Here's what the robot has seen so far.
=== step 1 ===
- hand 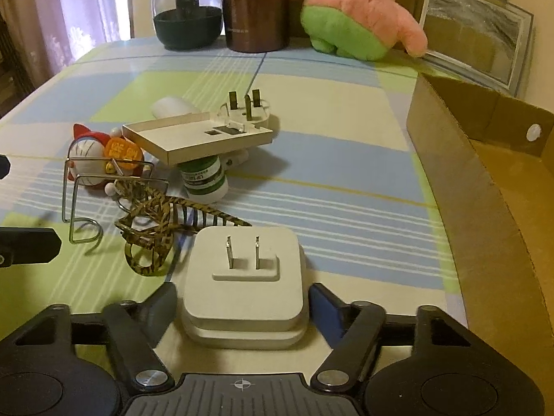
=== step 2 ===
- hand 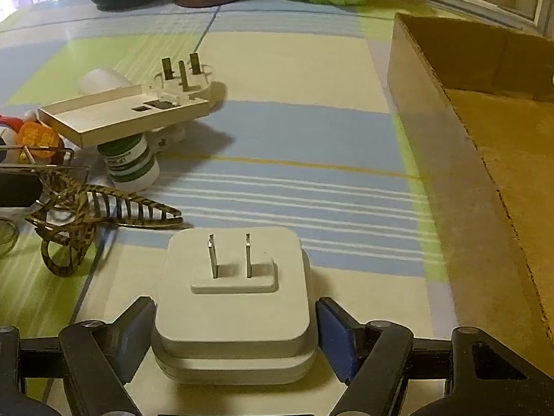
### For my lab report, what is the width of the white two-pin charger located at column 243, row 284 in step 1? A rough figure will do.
Just about 59 mm.

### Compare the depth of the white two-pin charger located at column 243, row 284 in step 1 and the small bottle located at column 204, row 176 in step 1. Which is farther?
The small bottle sits farther back.

